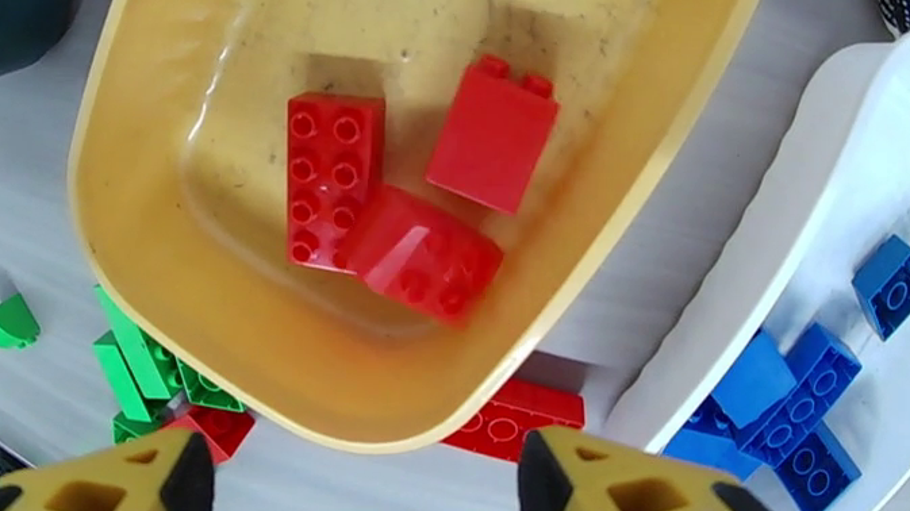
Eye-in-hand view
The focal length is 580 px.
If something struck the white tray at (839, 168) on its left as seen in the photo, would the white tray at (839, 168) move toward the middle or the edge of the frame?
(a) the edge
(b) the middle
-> (a) the edge
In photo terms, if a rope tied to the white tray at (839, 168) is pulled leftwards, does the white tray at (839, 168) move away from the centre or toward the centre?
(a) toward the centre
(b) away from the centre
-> (a) toward the centre
